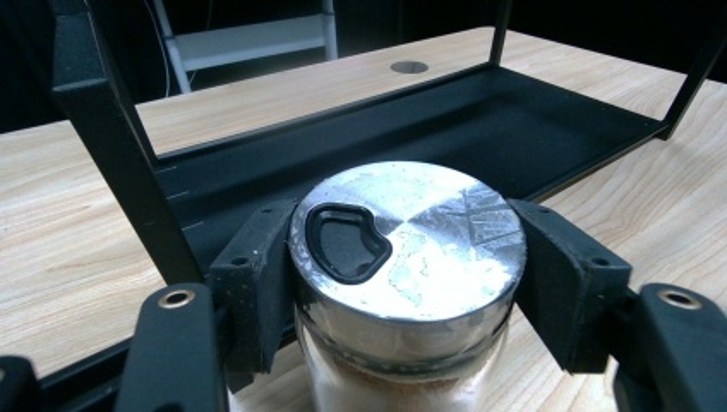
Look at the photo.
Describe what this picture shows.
A black two-fingered gripper holds a jar with a shiny metal lid above a light wood table, with a black rack-like frame behind it.
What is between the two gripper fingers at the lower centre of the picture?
A jar with a silver metal lid
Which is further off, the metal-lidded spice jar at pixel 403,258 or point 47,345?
It would be point 47,345.
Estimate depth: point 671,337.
Roughly 2.1 inches from the viewpoint.
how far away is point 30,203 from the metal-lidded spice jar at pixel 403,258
I get 10.9 inches.
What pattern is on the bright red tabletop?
It's not red; it's light wood-grain.
